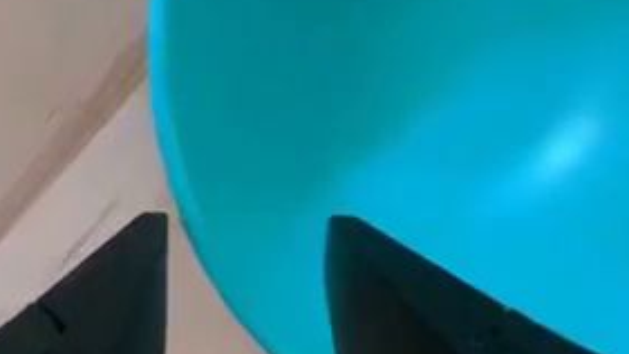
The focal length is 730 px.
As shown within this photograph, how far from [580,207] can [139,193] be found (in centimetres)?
10.7

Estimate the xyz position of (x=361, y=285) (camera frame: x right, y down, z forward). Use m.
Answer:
(0.005, 0.013, 0.091)

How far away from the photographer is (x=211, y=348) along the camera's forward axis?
200 millimetres

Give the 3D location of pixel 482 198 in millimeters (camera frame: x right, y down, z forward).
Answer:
(40, 5, 188)

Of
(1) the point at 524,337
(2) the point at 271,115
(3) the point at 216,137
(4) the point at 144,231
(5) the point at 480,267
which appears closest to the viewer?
(1) the point at 524,337

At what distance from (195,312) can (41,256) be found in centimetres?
4.4

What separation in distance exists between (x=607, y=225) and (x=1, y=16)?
0.488ft

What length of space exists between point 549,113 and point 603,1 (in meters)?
0.030

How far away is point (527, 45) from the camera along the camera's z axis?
0.623 feet

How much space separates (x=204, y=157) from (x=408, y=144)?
0.077 metres

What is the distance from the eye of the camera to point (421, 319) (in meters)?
0.077

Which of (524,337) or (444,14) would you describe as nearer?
(524,337)

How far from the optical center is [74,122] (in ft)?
0.560

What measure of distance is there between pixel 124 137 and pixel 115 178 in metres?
0.011

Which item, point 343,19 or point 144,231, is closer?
point 144,231

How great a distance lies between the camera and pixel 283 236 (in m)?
0.147

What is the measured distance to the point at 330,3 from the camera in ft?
0.514

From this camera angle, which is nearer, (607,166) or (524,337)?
(524,337)

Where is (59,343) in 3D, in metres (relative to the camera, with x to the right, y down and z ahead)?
(-0.023, 0.015, 0.064)

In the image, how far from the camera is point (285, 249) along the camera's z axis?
14.5 cm

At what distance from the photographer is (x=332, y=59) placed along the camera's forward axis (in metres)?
0.165

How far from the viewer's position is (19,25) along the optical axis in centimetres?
16.0

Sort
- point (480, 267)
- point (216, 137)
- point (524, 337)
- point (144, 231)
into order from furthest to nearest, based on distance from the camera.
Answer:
point (480, 267) > point (216, 137) > point (144, 231) > point (524, 337)
